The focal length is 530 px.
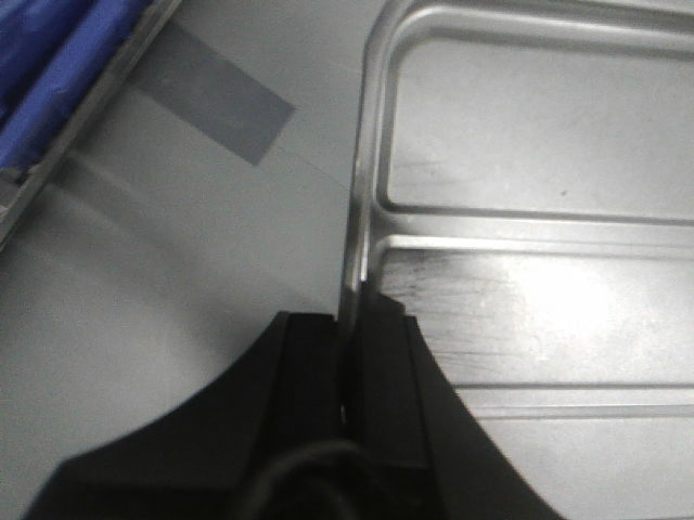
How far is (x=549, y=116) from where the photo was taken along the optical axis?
0.526 ft

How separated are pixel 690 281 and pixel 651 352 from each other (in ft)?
0.101

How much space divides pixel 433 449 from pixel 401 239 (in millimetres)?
93

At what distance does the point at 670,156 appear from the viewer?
0.541ft

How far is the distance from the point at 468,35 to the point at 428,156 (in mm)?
36

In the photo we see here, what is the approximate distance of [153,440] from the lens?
66 mm

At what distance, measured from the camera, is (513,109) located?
0.523 ft

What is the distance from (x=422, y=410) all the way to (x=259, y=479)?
0.098 ft

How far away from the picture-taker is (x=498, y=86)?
15.8cm

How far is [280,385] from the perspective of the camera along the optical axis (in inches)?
3.55

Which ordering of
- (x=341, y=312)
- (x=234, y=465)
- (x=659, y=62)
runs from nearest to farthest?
1. (x=234, y=465)
2. (x=341, y=312)
3. (x=659, y=62)

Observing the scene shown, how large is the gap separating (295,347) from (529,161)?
3.88 inches

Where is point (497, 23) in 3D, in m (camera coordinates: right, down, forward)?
(0.046, -0.061, 0.153)

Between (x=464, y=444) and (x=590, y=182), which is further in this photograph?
(x=590, y=182)

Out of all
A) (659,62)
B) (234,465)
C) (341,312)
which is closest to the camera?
(234,465)

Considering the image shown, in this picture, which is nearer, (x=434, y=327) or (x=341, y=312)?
(x=341, y=312)

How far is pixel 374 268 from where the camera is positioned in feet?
0.512

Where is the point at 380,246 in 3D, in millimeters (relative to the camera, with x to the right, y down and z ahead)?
(13, 3, 158)

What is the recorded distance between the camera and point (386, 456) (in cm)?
7.0

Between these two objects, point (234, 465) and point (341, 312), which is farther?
point (341, 312)

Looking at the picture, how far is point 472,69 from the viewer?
0.511ft

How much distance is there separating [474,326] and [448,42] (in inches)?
3.34

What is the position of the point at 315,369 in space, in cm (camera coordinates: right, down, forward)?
(-0.4, 2.4, 9.6)
